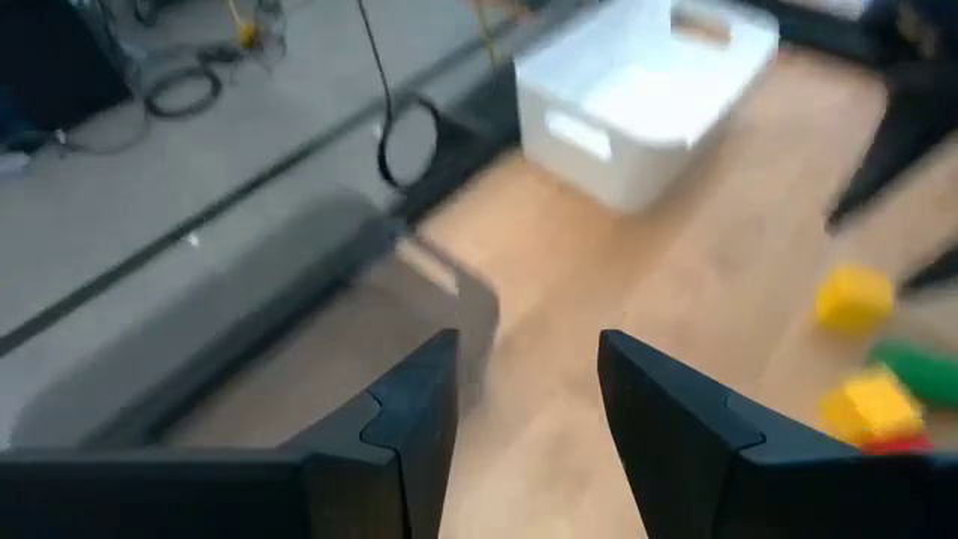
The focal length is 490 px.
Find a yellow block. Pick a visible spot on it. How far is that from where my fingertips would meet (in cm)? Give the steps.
Where the fingertips would meet: at (528, 359), depth ≈ 11.0 cm
Yellow block: at (853, 294), depth ≈ 29.9 cm
Forward = object depth − fingertip depth = 29.9 − 11.0 = 18.9 cm
Right of the fingertips ≈ 22.1 cm
Down from the fingertips ≈ -0.7 cm
Distance = √(forward² + right² + down²) = √(18.9² + 22.1² + (-0.7)²) = 29.1 cm
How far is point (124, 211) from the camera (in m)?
1.58
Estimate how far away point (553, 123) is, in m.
0.36
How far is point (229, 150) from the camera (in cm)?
175.2
